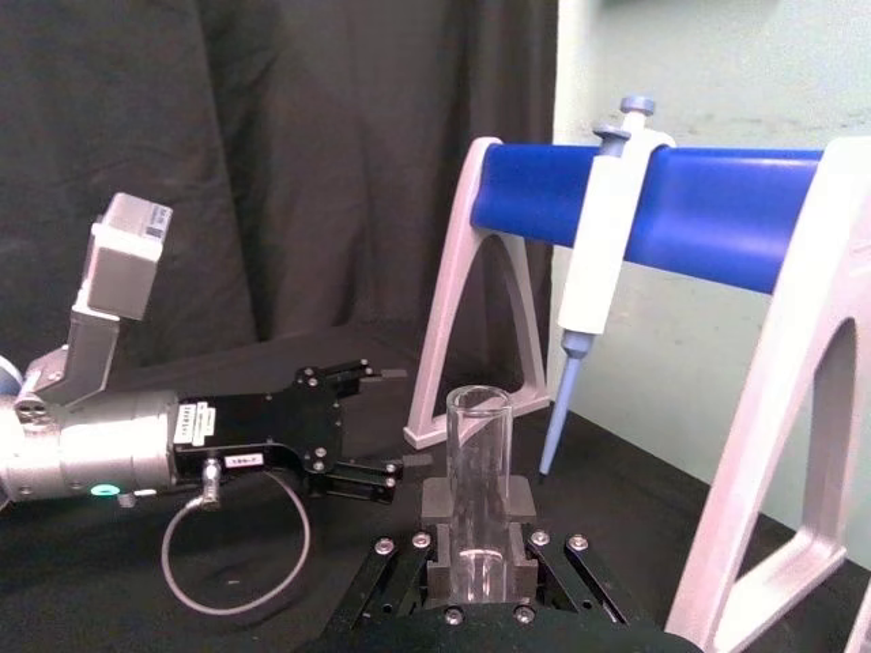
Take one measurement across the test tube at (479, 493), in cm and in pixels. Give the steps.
Actual size: about 1.5 cm
Edge pixels: (451, 495), (508, 493)
Size in pixels = sqrt((508 - 451)^2 + (495 - 493)^2) = 57 px
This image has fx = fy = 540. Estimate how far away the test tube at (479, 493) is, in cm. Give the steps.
Depth = focal length * actual size / size in pixels = 540 * 1.5 / 57 = 14.2 cm
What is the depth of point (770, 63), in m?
0.590
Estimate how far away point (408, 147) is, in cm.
76.4
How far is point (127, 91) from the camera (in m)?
0.572
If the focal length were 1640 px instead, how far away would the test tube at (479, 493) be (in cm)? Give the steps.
Depth = focal length * actual size / size in pixels = 1640 * 1.5 / 57 = 43.2 cm
